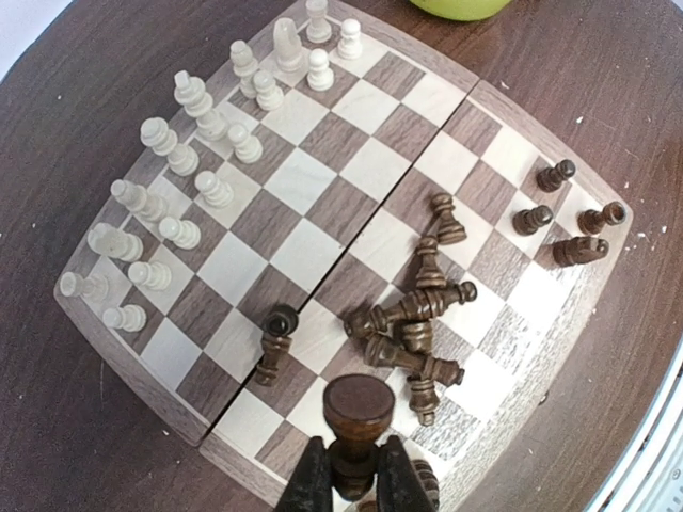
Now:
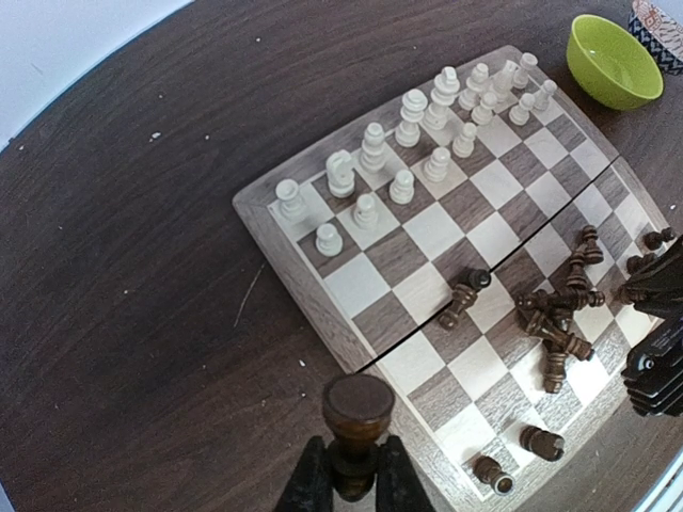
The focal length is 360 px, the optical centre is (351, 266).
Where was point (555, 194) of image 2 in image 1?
[385, 165]
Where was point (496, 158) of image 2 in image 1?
[296, 146]
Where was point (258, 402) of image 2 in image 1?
[146, 475]
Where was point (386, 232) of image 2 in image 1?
[183, 286]
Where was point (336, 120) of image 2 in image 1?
[132, 162]
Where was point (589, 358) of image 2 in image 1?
[458, 381]
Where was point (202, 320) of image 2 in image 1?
[78, 409]
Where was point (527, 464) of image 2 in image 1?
hidden
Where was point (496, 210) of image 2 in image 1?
[303, 216]
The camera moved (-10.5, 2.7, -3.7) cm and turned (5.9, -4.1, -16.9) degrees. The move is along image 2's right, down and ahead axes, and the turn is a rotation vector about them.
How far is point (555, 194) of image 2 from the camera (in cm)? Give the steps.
Same point in image 1: (385, 165)
Lens distortion: too large to triangulate
Depth by eye ≈ 23.4 cm
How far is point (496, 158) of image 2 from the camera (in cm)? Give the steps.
Same point in image 1: (296, 146)
Lens distortion: too large to triangulate
Depth by eye ≈ 24.1 cm
